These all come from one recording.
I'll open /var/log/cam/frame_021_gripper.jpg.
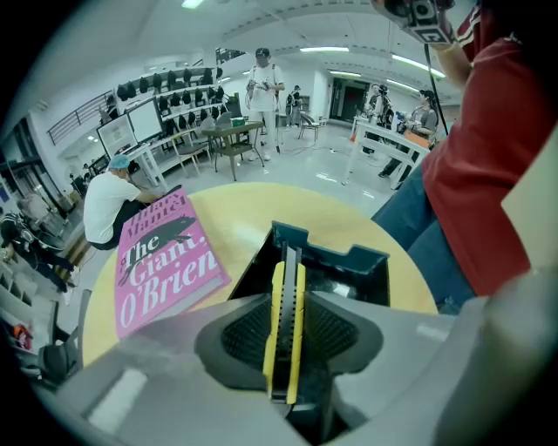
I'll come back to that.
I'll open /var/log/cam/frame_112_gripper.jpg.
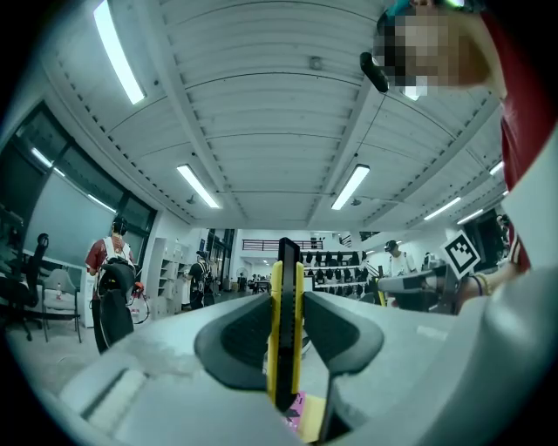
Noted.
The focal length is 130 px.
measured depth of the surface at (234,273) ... 5.11 m
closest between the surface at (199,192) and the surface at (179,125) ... the surface at (179,125)
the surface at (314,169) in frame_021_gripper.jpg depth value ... 1.79 m
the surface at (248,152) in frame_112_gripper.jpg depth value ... 1.72 m
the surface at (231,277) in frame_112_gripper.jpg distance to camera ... 5.05 m
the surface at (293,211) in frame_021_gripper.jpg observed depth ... 0.23 m
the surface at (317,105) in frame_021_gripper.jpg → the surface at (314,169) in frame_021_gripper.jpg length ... 4.01 m
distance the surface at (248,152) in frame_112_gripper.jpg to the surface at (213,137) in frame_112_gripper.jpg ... 0.54 m
